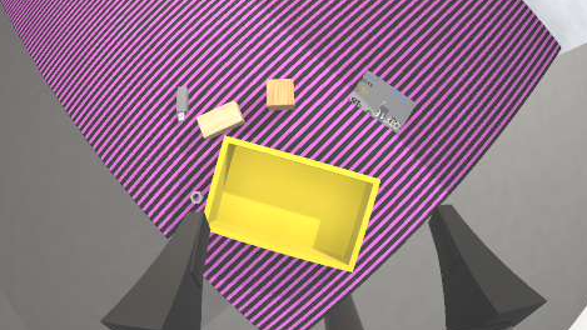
Depth estimate for the plug at (182, 103), please.
[a] 45 centimeters
[b] 31 centimeters
[a] 45 centimeters
Depth estimate for the card at (382, 101), please.
[a] 8 centimeters
[b] 14 centimeters
[c] 25 centimeters
[d] 45 centimeters
[d] 45 centimeters
Depth estimate for the nut at (199, 194), please.
[a] 80 centimeters
[b] 45 centimeters
[c] 143 centimeters
[b] 45 centimeters
Depth estimate for pixel (118, 169), please.
[a] 47 centimeters
[b] 29 centimeters
[a] 47 centimeters
Depth estimate for the block at (280, 94), please.
[a] 26 centimeters
[b] 42 centimeters
[c] 16 centimeters
[d] 69 centimeters
[b] 42 centimeters
Depth estimate for pixel (56, 108), please.
[a] 54 centimeters
[b] 118 centimeters
[c] 259 centimeters
[d] 24 centimeters
[b] 118 centimeters
